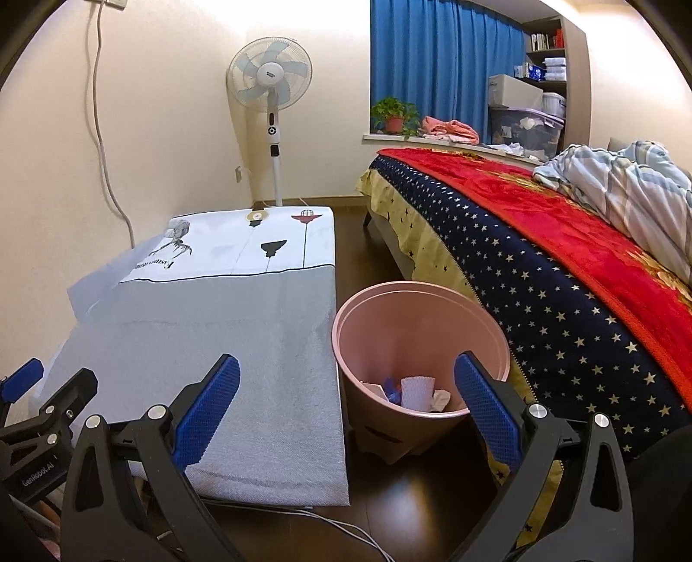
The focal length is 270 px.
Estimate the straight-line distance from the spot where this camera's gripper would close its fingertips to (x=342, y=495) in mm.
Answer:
129

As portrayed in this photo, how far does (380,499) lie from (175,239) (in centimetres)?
75.6

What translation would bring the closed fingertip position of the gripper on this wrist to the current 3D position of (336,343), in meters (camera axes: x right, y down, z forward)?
(-0.012, 0.035, 0.188)

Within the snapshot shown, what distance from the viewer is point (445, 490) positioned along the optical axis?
0.366 m

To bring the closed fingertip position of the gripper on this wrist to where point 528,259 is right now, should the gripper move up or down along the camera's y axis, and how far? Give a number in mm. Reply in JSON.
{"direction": "up", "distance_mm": 68}

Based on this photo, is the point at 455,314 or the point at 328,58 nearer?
the point at 455,314

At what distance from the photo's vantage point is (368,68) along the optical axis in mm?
1236

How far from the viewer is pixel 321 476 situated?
0.171m

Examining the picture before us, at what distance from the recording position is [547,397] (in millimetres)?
226

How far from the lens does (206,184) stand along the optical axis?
2.994ft

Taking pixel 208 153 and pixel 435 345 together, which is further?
pixel 208 153

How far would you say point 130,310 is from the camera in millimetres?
350

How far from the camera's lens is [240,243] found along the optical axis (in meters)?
0.548

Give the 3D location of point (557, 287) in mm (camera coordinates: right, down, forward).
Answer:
(243, 4, 234)

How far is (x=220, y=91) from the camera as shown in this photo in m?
0.892

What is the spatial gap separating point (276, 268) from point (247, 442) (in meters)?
0.312

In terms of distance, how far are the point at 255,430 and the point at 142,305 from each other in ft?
1.070

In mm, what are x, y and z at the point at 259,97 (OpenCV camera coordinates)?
(-443, -965, 1074)

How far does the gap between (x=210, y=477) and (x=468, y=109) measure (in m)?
2.797

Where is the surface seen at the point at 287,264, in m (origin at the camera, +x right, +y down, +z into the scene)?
(-0.102, -0.034, 0.463)

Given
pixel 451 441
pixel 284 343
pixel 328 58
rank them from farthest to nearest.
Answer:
pixel 328 58 > pixel 451 441 > pixel 284 343

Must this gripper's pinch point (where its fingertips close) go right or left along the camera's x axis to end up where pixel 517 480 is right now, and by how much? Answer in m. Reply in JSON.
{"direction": "right", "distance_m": 0.038}

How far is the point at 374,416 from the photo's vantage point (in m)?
0.283

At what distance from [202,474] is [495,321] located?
0.415 metres

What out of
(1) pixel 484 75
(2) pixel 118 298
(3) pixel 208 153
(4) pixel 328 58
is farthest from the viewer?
(1) pixel 484 75

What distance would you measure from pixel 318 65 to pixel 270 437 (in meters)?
1.757

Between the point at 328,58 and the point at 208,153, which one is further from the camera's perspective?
the point at 328,58
